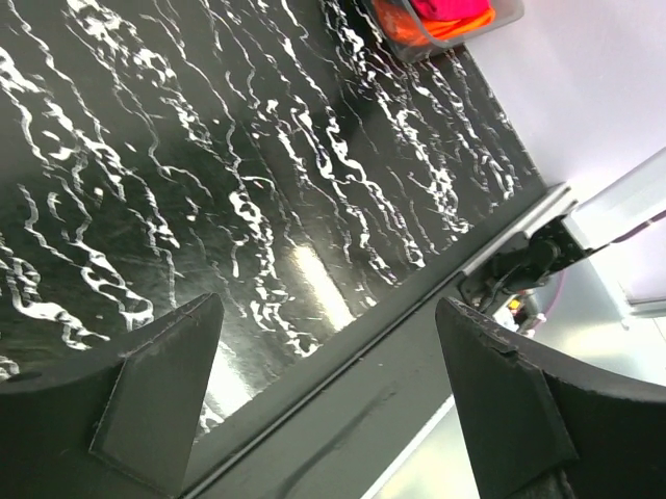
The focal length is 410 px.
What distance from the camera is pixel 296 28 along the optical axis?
1.874 feet

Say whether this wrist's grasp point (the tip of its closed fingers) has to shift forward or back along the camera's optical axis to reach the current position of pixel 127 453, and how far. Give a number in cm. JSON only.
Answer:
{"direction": "back", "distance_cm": 6.5}

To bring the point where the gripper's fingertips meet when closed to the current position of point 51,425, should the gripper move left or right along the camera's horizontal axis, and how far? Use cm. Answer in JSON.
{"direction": "left", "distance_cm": 4.2}

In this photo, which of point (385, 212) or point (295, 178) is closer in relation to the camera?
point (295, 178)

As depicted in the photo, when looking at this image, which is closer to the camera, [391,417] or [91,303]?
[91,303]

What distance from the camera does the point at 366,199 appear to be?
0.56 metres

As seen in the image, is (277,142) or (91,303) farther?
(277,142)

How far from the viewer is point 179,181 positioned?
438mm

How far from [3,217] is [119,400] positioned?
374 mm

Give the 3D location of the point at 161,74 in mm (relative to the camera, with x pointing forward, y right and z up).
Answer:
(458, -197, 204)

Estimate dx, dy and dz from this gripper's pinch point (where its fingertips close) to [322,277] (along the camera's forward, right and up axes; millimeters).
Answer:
(344, -13, -9)

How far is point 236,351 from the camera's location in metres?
0.42

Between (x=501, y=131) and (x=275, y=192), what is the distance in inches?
19.15

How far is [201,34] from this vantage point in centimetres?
49.5

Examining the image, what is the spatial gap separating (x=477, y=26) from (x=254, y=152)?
19.46 inches

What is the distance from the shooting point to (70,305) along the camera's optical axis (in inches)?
14.22

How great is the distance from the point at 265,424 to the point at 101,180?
299 mm

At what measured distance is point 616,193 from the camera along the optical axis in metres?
0.46

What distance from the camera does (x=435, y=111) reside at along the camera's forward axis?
67.3 cm

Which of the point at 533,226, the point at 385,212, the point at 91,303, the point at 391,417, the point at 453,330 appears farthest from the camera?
the point at 533,226

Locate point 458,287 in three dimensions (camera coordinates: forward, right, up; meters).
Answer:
(0.593, 0.181, -0.050)

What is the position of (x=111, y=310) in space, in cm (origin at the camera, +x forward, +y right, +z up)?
(37.7, -20.8, -5.3)

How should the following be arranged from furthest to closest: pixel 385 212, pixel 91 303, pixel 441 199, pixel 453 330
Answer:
1. pixel 441 199
2. pixel 385 212
3. pixel 91 303
4. pixel 453 330

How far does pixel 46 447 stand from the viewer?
61mm

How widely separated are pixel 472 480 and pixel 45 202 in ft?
1.92

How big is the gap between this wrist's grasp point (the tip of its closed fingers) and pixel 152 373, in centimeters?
6.9

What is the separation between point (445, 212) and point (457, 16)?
345 mm
